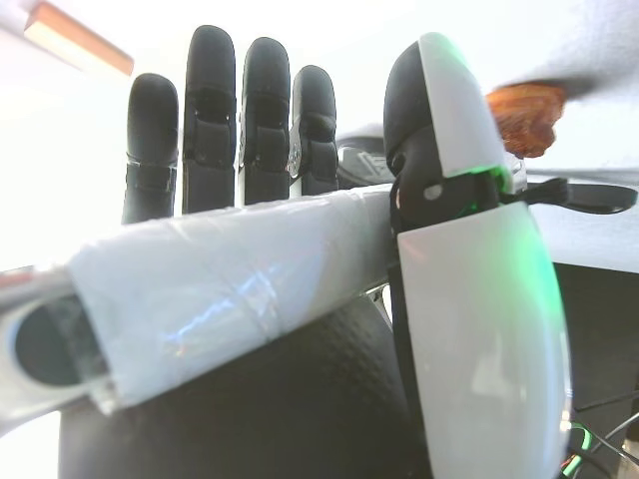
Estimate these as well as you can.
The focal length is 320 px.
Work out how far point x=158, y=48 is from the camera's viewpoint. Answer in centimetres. 20.9cm
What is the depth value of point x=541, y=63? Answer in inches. 5.9in
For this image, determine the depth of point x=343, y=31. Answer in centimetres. 16.3cm
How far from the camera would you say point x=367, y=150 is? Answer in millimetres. 270mm
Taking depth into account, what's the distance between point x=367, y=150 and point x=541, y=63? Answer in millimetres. 139mm
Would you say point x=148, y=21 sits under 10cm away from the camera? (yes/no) no
